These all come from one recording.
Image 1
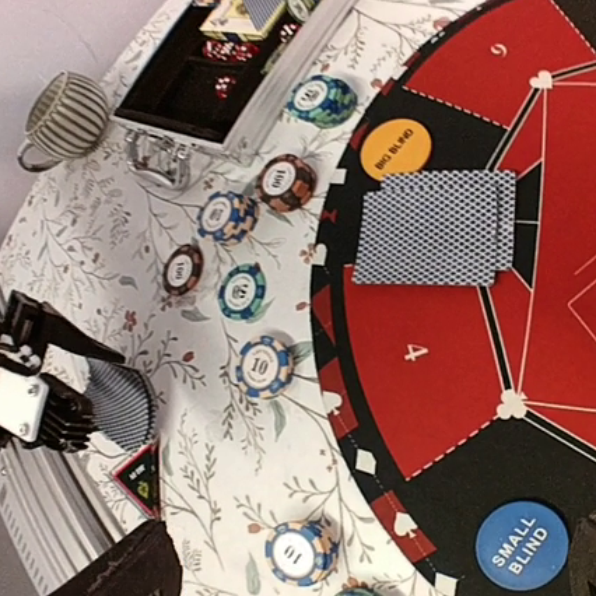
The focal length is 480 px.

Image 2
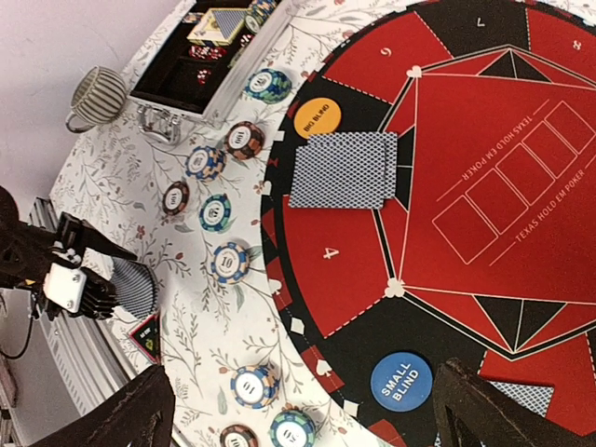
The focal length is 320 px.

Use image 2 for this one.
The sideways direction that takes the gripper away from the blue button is left.
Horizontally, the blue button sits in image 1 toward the right.
